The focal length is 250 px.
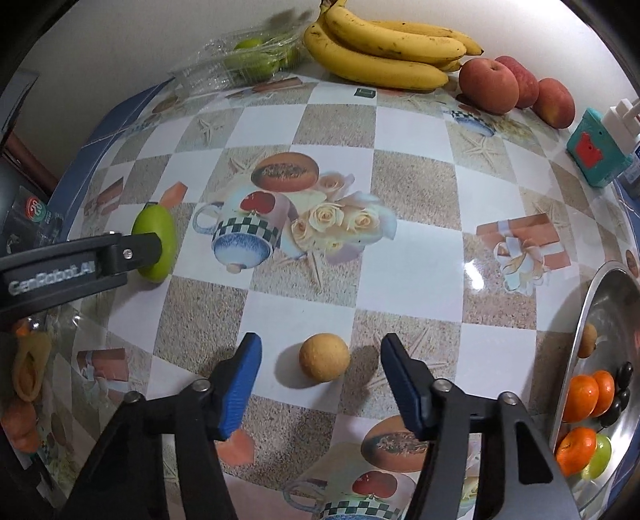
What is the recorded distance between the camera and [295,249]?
151 millimetres

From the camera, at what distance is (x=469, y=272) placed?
13.3 cm

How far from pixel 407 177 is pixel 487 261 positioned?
0.080 meters

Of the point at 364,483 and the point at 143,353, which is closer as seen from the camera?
the point at 364,483

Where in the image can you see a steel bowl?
(600, 320)

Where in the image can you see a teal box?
(596, 150)

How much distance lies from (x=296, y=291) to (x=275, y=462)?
0.346ft

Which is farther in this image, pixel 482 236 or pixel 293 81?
pixel 293 81

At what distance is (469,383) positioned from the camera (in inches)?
4.48

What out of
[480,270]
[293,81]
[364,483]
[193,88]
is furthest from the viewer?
[193,88]

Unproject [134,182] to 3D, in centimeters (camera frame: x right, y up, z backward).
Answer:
(-20.0, 10.1, -19.6)

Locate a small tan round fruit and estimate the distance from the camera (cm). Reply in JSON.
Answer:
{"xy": [324, 357], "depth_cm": 11.0}

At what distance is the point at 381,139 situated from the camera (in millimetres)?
170

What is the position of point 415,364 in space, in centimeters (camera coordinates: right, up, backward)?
(3.8, -3.5, -8.6)

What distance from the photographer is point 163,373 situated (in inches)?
5.28

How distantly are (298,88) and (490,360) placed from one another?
11.75 inches

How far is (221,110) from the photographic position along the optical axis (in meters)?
0.210

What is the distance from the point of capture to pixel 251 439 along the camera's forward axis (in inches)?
4.60

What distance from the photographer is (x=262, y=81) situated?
8.95 inches

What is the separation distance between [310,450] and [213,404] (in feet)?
0.253
